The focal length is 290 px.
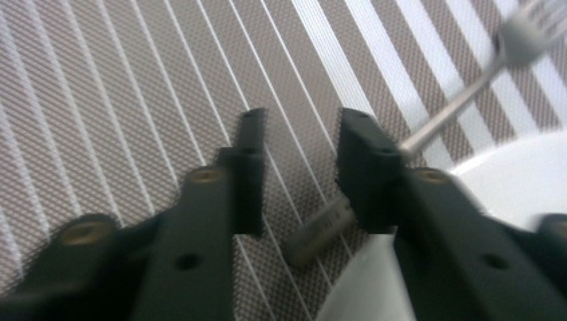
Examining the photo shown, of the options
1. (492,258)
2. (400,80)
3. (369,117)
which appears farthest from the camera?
(400,80)

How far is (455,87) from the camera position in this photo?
0.424 ft

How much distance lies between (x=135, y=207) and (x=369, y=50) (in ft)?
0.383

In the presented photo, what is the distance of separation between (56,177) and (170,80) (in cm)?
5.6

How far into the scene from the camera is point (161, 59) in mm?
118

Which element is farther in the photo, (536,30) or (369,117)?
(536,30)

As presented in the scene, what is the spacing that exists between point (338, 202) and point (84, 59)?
0.382ft

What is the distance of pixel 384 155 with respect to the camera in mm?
79

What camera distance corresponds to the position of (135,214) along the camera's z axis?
0.109 metres

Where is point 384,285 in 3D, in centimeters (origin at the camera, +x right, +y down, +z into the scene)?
(3.7, 4.6, 10.7)

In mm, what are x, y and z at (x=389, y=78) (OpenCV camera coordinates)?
(47, -36, 127)

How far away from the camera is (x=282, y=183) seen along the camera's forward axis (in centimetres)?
11.7

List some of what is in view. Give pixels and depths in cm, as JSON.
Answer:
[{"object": "fork", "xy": [456, 100], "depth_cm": 12.8}]

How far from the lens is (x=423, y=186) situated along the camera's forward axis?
0.074 metres

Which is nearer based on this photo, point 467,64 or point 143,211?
point 143,211

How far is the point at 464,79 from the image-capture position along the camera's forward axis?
130 millimetres

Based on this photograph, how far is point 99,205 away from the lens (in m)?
0.108
